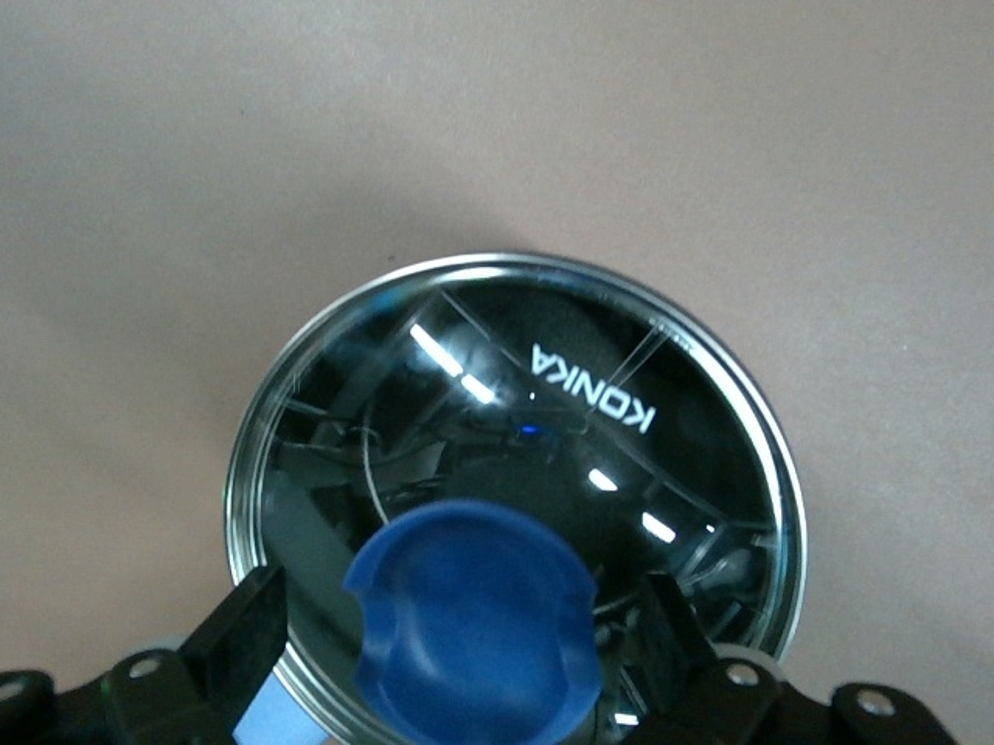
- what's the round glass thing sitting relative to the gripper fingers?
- It's below the two black fingers, with its knob between them.
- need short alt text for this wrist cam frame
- Gripper over a blue-knobbed glass lid
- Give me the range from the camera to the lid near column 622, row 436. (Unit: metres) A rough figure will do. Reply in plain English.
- It's about 0.18 metres away.
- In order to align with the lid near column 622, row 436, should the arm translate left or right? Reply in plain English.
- For the lid near column 622, row 436, it's right.
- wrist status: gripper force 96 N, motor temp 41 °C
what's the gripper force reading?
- 96 N
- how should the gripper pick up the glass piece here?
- Close the jaws on the blue knob and lift straight up, keeping off the smooth glass.
